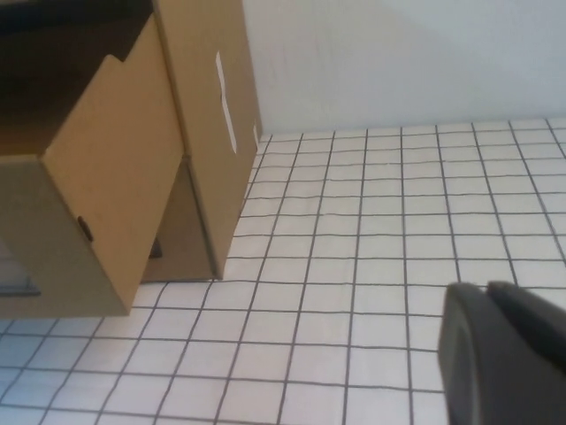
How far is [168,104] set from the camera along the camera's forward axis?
409 millimetres

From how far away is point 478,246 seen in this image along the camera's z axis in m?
0.524

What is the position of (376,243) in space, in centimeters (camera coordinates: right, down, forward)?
(10.4, 2.6, 55.2)

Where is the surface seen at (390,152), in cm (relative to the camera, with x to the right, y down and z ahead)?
(15.2, -8.7, 71.0)

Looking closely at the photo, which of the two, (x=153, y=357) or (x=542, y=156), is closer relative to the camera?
(x=153, y=357)

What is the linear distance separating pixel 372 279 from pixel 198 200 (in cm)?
18.0

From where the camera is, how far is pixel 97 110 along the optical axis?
0.295m

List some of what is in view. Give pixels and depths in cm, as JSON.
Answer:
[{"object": "drawer", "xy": [106, 196], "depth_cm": 30.4}, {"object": "pale blue wall", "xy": [397, 53], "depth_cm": 70.0}]

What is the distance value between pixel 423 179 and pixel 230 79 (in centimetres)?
25.6

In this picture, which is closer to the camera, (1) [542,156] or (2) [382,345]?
(2) [382,345]

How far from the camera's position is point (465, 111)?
73.6cm

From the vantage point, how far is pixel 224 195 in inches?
21.99

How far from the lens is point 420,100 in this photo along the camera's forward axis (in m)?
0.737

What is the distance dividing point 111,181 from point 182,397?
0.652 feet

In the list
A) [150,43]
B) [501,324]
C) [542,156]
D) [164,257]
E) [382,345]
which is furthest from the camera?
[542,156]

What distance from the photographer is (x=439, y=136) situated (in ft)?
2.381

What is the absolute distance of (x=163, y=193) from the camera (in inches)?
15.63

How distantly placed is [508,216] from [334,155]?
0.248 meters
